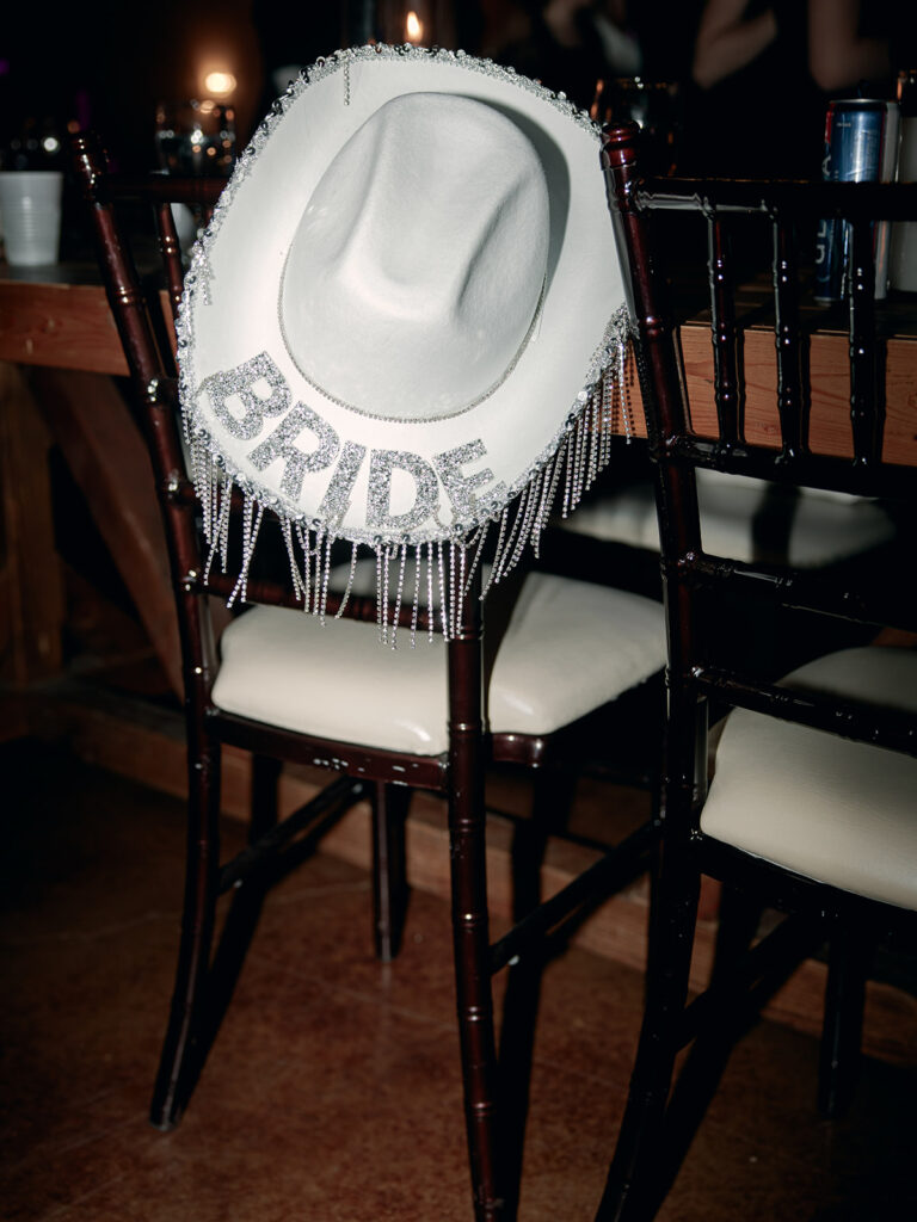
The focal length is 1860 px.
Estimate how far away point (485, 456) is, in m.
1.334
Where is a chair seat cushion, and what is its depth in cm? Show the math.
Location: (411, 683)
Edge pixels: (213, 695), (664, 647)
Span in the image = √((664 - 213)² + (695 - 647)²) = 454 px
True span ≈ 36.0 cm
Distance from the camera = focal length × true span / span in the image = 1860 × 36.0 / 454 = 147.5 cm
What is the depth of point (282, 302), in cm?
133.7
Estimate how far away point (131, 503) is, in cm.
203.2
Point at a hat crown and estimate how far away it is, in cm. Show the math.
Location: (419, 259)
Edge pixels: (365, 411), (475, 100)
Span in the image = √((475 - 365)² + (411 - 100)²) = 330 px
True span ≈ 22.7 cm
Distance from the camera = focal length × true span / span in the image = 1860 × 22.7 / 330 = 127.9 cm
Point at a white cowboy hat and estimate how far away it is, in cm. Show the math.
Location: (406, 307)
Edge pixels: (300, 581), (472, 57)
Span in the image = √((472 - 300)² + (581 - 57)²) = 552 px
True span ≈ 39.5 cm
Distance from the camera = focal length × true span / span in the image = 1860 × 39.5 / 552 = 133.1 cm
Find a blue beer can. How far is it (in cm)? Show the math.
Location: (851, 164)
Edge pixels: (831, 301), (866, 100)
Span in the image = √((866 - 831)² + (301 - 100)²) = 204 px
True span ≈ 15.6 cm
Distance from the camera = focal length × true span / span in the image = 1860 × 15.6 / 204 = 142.2 cm
